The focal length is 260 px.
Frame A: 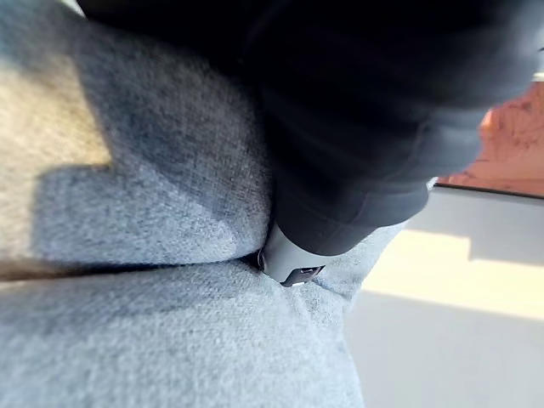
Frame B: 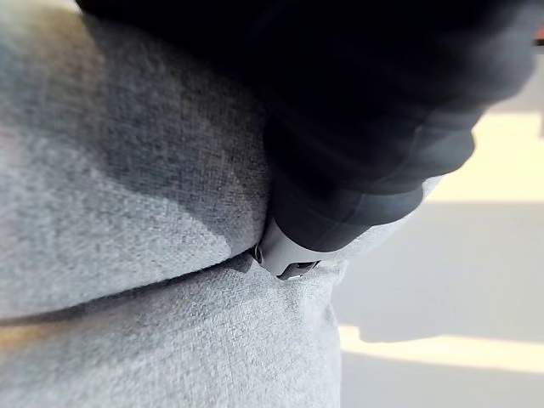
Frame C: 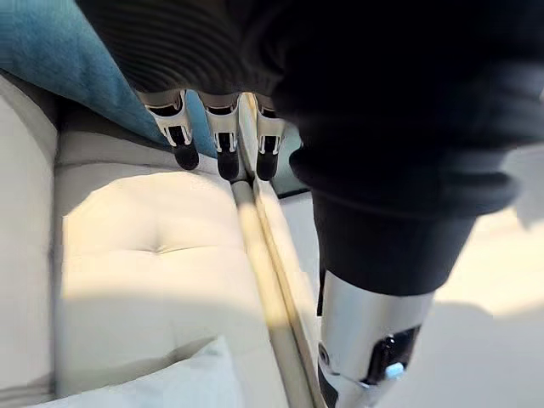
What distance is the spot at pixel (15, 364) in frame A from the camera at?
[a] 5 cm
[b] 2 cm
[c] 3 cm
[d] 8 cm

[a]

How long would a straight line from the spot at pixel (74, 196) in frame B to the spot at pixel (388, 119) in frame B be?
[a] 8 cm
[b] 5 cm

[a]

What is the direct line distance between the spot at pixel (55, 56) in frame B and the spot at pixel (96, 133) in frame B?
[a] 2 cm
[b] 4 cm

[a]

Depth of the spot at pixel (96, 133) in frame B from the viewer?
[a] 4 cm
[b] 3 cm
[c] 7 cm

[c]

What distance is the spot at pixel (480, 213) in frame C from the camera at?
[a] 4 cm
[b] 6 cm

[b]

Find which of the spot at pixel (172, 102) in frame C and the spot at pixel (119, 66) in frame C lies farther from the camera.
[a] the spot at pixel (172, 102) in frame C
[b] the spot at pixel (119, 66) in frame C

[a]

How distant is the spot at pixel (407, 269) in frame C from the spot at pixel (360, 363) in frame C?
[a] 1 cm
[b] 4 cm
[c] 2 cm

[b]

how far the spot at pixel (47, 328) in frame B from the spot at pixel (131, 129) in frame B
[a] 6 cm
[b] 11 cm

[a]

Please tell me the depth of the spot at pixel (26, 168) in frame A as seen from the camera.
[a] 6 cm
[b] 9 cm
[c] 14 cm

[a]

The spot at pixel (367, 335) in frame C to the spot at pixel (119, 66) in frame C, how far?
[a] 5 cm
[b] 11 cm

[b]

